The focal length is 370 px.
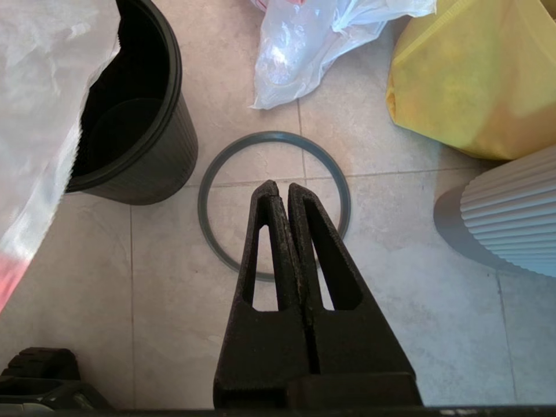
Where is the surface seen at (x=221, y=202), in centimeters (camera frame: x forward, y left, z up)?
(63.9, 9.9, 1.1)

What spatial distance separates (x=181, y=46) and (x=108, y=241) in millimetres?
381

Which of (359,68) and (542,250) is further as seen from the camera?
(359,68)

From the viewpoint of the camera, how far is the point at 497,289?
63.1 centimetres

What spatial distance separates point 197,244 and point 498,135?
1.620 ft

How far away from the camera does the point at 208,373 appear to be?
1.949 feet

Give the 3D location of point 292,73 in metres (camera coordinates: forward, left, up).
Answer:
(0.613, -0.023, 0.223)

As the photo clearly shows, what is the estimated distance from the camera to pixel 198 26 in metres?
0.685

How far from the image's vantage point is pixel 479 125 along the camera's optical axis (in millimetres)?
558

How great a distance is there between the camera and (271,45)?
1.984 feet

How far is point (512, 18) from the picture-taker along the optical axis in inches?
18.42

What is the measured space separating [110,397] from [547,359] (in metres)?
0.709

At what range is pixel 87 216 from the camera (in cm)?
61.8

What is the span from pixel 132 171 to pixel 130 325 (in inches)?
12.33

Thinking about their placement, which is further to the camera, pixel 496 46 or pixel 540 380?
pixel 540 380

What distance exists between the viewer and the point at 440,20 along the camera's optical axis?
21.53 inches

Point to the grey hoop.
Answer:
(205,189)

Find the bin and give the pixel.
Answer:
(146, 145)

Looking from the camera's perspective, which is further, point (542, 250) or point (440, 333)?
point (440, 333)
